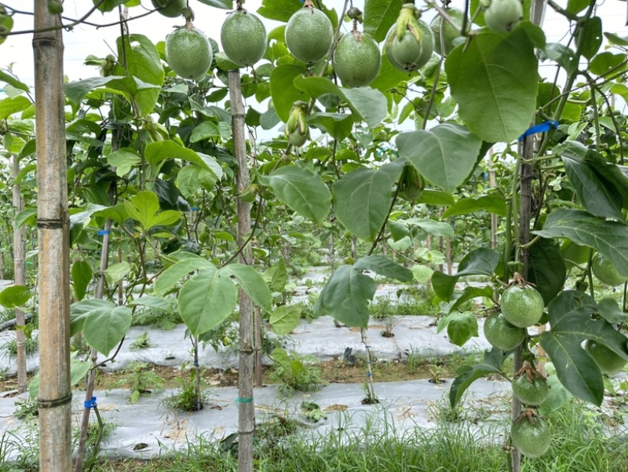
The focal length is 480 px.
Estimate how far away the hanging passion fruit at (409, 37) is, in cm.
58.2
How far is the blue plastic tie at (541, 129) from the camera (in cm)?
83.3
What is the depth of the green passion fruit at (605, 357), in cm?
90.6
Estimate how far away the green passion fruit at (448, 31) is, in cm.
73.2
